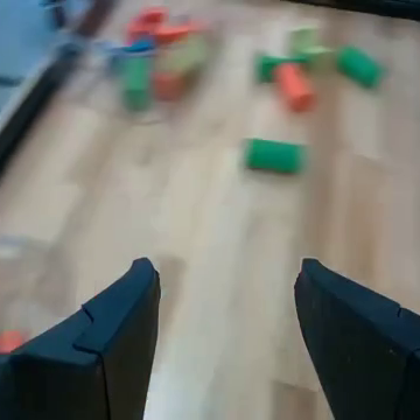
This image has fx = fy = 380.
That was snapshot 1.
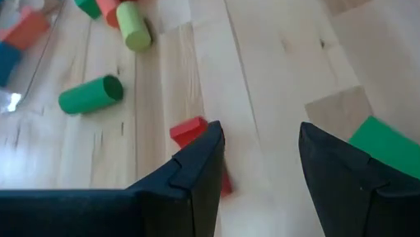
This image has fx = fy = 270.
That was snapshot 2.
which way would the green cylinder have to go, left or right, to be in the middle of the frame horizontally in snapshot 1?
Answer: left
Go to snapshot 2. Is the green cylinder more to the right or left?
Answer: left
